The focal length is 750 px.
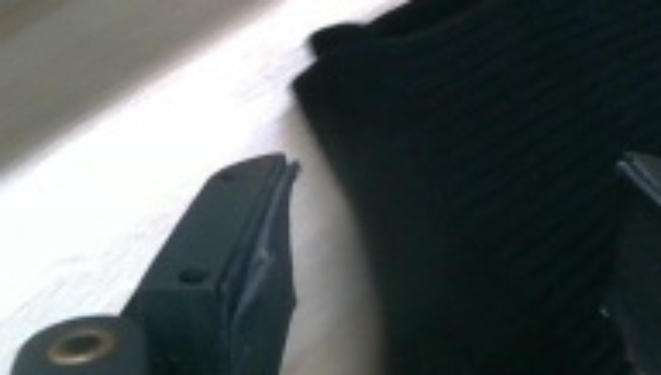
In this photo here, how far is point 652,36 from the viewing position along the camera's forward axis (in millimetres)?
159

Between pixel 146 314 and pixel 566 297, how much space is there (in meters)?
0.094

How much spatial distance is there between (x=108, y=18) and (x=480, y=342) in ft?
0.316

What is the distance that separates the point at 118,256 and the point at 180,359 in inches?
2.90

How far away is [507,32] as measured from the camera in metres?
0.154

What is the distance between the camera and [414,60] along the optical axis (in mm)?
150

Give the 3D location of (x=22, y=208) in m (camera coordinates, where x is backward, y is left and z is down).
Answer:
(-0.140, 0.056, 0.004)

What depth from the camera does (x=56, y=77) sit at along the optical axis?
146 millimetres

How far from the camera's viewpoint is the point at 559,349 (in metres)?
0.143

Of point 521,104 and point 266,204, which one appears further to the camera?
point 521,104

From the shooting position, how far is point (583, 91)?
154mm

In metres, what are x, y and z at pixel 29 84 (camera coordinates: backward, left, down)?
(-0.145, 0.057, -0.020)

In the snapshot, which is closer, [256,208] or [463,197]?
[256,208]

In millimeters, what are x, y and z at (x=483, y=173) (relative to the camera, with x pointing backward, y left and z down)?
(-148, -31, -3)

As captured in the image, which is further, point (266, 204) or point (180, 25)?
point (180, 25)

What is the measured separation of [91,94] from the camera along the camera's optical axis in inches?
5.76

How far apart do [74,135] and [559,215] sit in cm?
9.5

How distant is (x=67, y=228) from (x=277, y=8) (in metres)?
0.061

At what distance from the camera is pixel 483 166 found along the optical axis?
14.8cm

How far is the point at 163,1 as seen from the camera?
6.02 inches
